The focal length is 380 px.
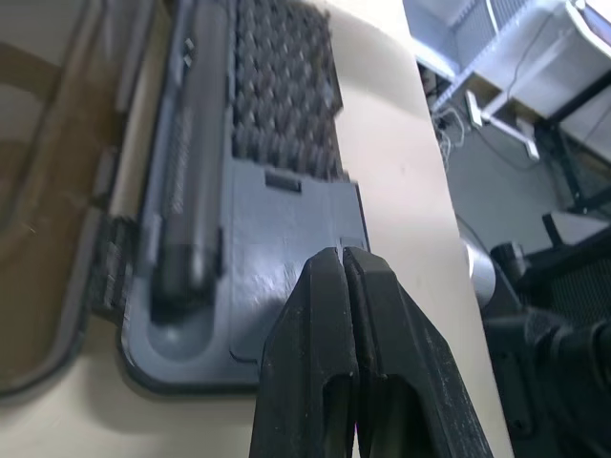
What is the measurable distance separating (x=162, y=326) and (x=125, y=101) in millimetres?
82

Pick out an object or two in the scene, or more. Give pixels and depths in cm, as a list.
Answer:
- dark driver handle (186, 191): 10.6 cm

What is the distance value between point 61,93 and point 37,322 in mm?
74

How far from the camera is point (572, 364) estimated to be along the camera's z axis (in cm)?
23.3

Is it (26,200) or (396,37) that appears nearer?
(26,200)

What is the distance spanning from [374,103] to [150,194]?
0.523ft

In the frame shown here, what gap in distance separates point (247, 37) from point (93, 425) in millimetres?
155

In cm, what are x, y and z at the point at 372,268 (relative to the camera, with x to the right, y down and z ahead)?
(1.4, 0.8, 7.8)

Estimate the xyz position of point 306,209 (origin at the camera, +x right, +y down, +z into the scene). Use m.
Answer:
(0.000, -0.008, 0.134)

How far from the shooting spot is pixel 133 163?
11.9 cm

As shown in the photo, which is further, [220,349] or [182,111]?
[182,111]

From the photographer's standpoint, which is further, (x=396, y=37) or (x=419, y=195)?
(x=396, y=37)

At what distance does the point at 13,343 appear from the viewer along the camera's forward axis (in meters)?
0.085

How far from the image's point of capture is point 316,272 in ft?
0.261

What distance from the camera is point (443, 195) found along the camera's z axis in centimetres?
21.0

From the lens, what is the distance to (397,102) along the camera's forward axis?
237 millimetres

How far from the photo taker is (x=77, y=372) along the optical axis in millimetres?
93

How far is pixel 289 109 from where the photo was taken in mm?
154
